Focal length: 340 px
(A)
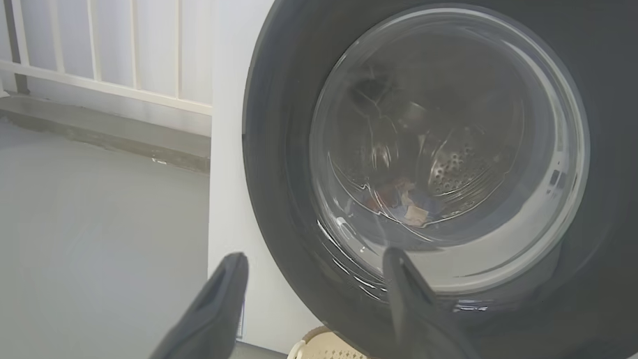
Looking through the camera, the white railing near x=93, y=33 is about 1.38 m away.
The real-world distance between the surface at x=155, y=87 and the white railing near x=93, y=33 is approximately 0.29 m.
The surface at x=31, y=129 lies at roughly 1.54 m from the camera.
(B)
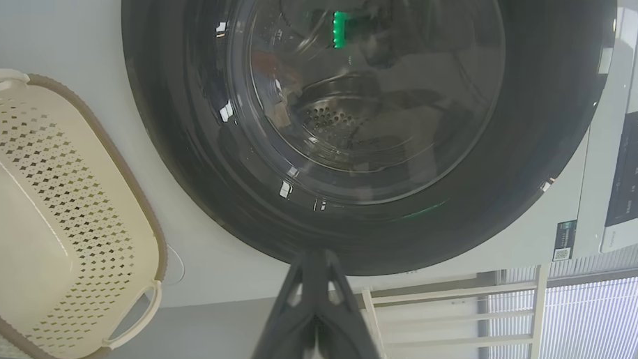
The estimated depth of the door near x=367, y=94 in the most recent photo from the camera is 0.43 m.
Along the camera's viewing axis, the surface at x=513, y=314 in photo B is 1.62 m out.
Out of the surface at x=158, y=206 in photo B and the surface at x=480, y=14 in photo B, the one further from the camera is the surface at x=158, y=206 in photo B.
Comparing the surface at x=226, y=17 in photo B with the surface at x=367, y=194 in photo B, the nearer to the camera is the surface at x=226, y=17 in photo B.
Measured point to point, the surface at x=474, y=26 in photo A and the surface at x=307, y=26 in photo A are 0.19 m apart.
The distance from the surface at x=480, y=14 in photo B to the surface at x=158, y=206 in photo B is 0.46 m.
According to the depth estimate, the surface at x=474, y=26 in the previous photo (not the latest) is 0.40 m from the camera.
